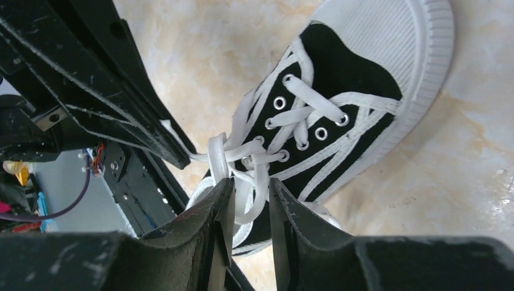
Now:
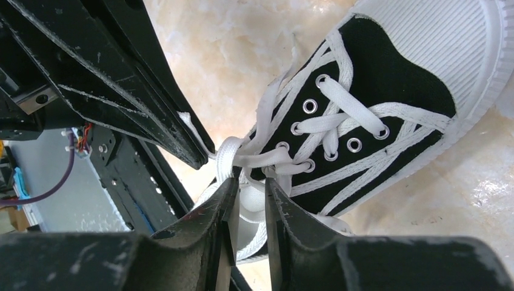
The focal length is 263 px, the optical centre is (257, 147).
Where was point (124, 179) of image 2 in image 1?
[134, 193]
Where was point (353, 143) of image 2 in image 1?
[320, 133]
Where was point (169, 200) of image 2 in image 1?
[175, 210]
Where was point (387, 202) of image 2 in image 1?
[365, 189]
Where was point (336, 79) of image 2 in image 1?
[299, 77]
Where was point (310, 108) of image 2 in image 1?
[280, 105]
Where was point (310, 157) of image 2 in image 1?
[284, 148]
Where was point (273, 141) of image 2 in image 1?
[250, 137]
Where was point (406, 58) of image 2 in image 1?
[355, 53]
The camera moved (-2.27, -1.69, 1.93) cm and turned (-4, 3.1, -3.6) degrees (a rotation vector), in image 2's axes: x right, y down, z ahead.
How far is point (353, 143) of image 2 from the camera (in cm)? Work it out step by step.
In image 1: (320, 133)
Lens distortion: small
With the camera's turn undone = (320, 133) rotated by (4, -3.1, 3.6) degrees = (307, 118)
Disparity in x = 307 − 353 = -46 px
Pixels from centre = 307 − 257 = 50 px
Depth = (focal length × move right − pixels from centre × move ahead) ÷ disparity = (263 × (-2.27) − 50 × 1.93) ÷ (-46) = (-597.01 − 96.5) ÷ (-46) = -693.51 ÷ (-46) = 15.1 cm
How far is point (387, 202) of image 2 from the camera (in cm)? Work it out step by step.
In image 1: (365, 189)
Lens distortion: small
With the camera's turn undone = (365, 189) rotated by (4, -3.1, 3.6) degrees = (346, 176)
Disparity in x = 346 − 387 = -41 px
Pixels from centre = 346 − 257 = 89 px
Depth = (focal length × move right − pixels from centre × move ahead) ÷ disparity = (263 × (-2.27) − 89 × 1.93) ÷ (-41) = (-597.01 − 171.77) ÷ (-41) = -768.78 ÷ (-41) = 18.8 cm
